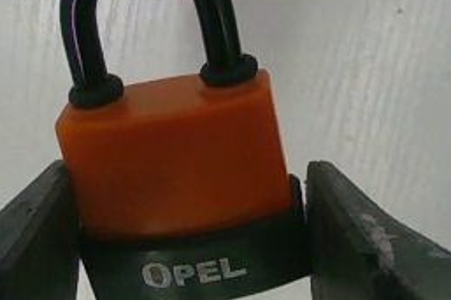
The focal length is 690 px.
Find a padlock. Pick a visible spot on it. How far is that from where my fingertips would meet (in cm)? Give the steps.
Where the fingertips would meet: at (194, 176), depth ~ 14.9 cm
Padlock: at (185, 186), depth ~ 12.3 cm
Ahead = object depth - fingertip depth = 12.3 - 14.9 = -2.6 cm
Right of the fingertips ~ -0.1 cm
Down from the fingertips ~ -0.1 cm
Straight-line distance = sqrt(ahead**2 + right**2 + down**2) = sqrt((-2.6)**2 + (-0.1)**2 + (-0.1)**2) = 2.6 cm
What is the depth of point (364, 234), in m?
0.098
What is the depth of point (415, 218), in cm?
22.1
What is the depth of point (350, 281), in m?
0.085
